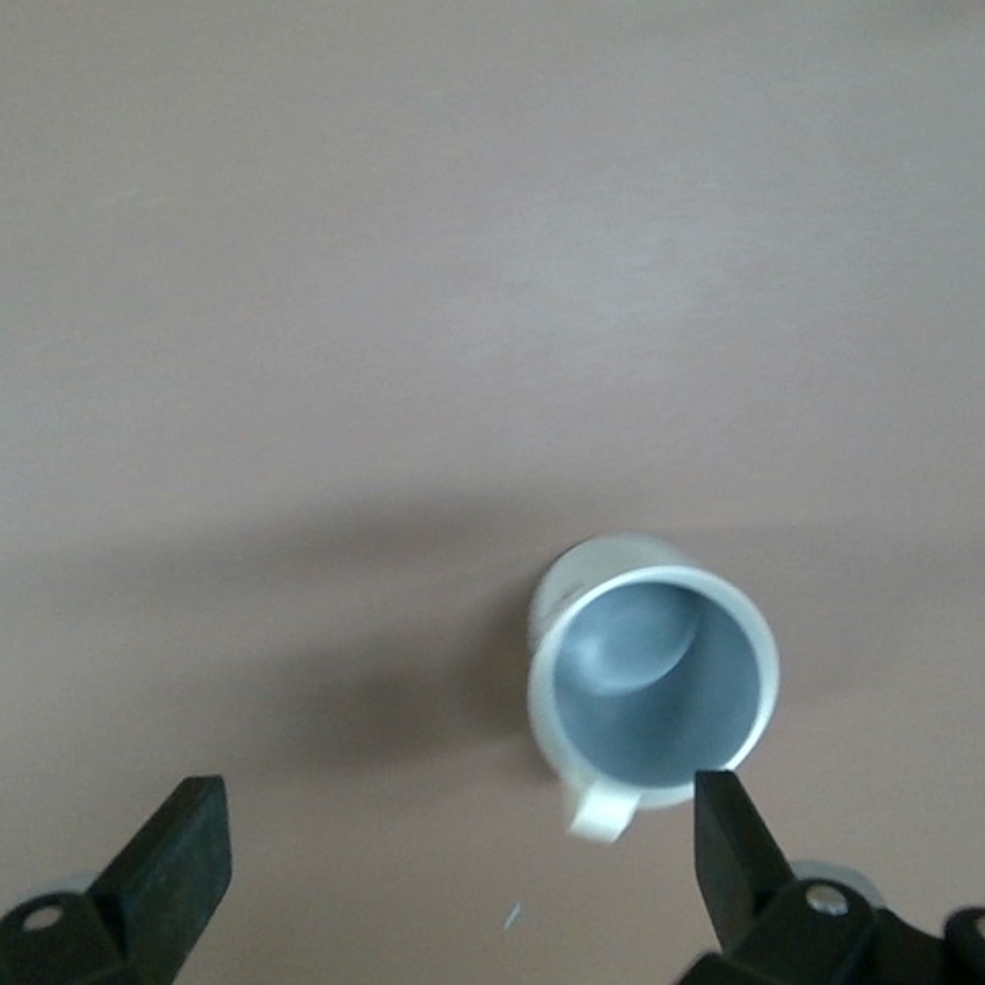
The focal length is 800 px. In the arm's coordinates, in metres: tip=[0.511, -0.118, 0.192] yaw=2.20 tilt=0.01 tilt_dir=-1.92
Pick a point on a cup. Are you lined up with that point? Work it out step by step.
Cup: at (655, 672)
Where the gripper would land: (490, 581)
Offset right in the picture ≈ 0.075 m
Offset up in the picture ≈ -0.043 m
Picture right, in the arm's axes = (cos(yaw), sin(yaw)) = (cos(2.20), sin(2.20)) = (-0.589, 0.808)
Picture up, in the arm's axes = (-sin(yaw), cos(yaw)) = (-0.808, -0.589)
Move = offset right × picture right + offset up × picture up = 0.075 × (-0.589, 0.808) + (-0.043) × (-0.808, -0.589) = (-0.009, 0.086) m
New position = tip + move = (0.511, -0.118) + (-0.009, 0.086) = (0.502, -0.032) m
Distance to move = √((-0.009)² + 0.086²) = 0.086 m
Lined up (within 0.02 m)? 0.086 ≥ 0.02, so no
